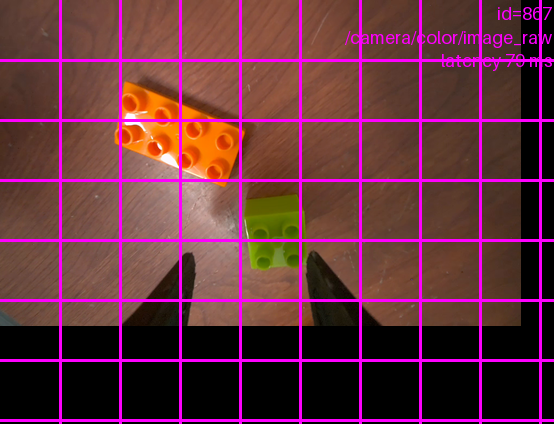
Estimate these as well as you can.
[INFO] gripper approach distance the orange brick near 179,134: 3.1 centimetres
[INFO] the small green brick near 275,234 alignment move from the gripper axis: 1.2 centimetres to the right, then 1.0 centimetres up
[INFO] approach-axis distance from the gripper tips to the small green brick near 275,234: 0.9 centimetres
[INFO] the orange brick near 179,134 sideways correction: 4.0 centimetres to the left
